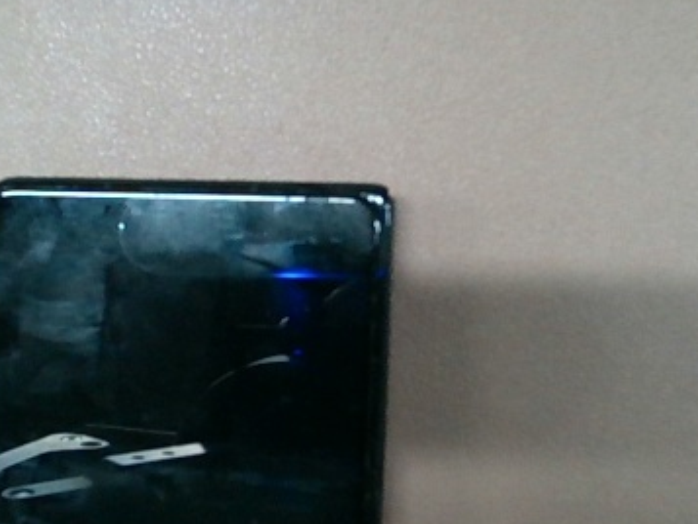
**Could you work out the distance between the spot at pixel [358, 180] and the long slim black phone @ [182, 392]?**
4.8cm

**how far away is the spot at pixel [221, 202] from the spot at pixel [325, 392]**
3.6cm

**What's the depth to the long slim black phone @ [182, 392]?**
12.7cm

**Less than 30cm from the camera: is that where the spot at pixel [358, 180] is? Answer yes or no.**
yes

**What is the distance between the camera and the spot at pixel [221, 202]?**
12.6cm

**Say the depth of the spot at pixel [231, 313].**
12.6cm

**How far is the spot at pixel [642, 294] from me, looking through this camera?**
14.0cm

